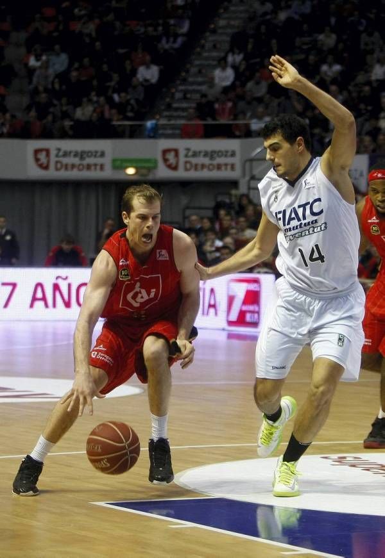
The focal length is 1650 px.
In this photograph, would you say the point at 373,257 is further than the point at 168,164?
No

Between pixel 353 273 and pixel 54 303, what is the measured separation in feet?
68.7

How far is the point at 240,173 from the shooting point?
3468cm

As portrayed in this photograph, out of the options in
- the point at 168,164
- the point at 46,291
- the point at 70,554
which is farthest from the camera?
the point at 168,164

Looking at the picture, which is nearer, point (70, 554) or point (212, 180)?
point (70, 554)

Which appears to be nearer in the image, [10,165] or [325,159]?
[325,159]

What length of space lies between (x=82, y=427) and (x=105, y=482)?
3.27 m

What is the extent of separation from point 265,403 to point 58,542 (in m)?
2.73

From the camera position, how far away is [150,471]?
9.69 metres

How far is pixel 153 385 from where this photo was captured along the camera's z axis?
960 cm

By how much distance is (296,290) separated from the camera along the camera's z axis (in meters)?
9.52

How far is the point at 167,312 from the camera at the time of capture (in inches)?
393

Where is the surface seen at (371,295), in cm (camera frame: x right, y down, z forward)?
(132, 12, 1218)

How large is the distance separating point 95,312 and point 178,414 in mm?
5319

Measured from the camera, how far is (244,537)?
24.8 feet

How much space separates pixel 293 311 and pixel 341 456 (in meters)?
2.02

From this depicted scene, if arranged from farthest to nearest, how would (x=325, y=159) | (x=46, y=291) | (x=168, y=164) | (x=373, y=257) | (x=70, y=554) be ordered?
(x=168, y=164) → (x=46, y=291) → (x=373, y=257) → (x=325, y=159) → (x=70, y=554)

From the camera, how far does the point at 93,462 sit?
8925 mm

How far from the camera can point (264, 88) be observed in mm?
35304

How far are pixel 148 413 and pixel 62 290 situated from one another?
614 inches

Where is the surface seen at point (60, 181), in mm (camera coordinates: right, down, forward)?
(-3210, -2374, 40152)

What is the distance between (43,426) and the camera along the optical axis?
13.1 m

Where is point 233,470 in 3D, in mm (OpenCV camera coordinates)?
(254, 1197, 10293)
